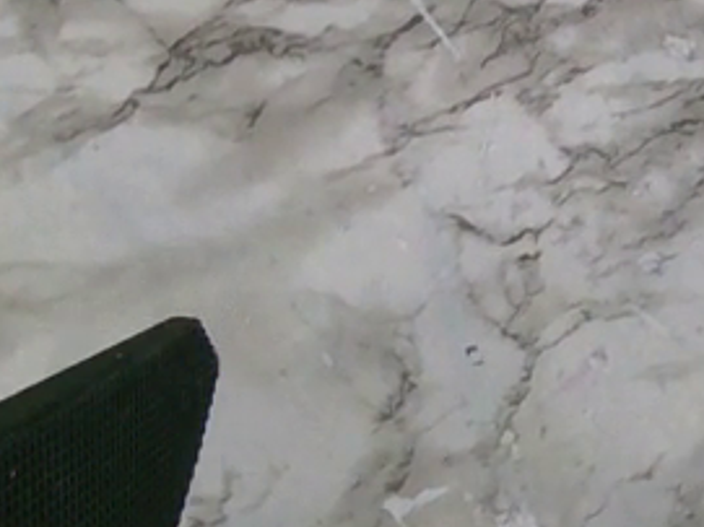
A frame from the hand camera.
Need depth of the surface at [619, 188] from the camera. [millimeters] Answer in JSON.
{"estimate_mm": 328}
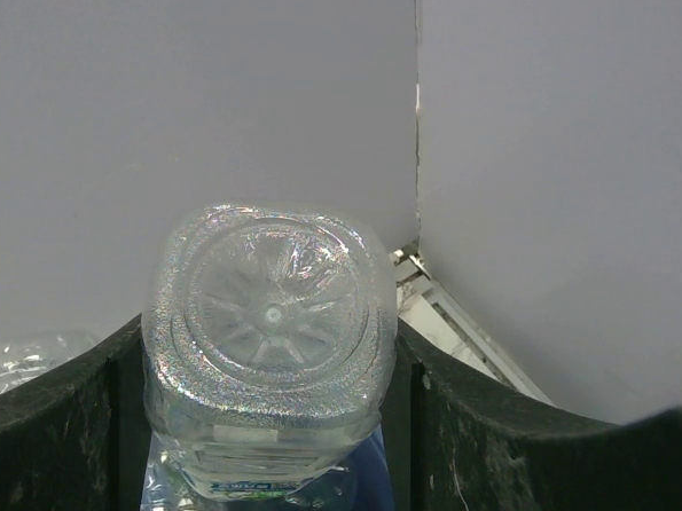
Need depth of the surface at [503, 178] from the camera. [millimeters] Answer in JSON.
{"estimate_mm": 430}
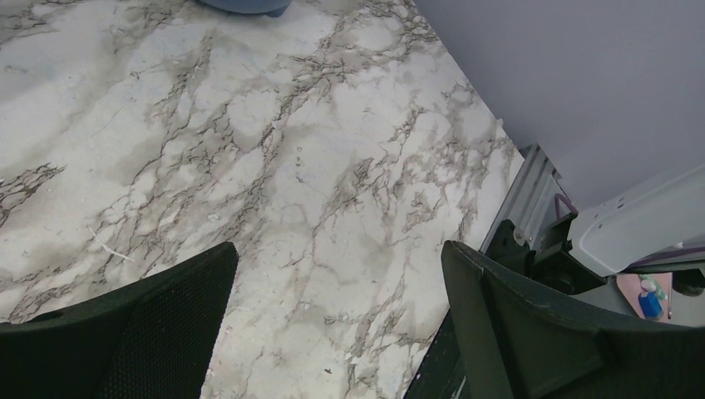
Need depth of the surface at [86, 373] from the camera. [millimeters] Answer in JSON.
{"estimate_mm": 65}
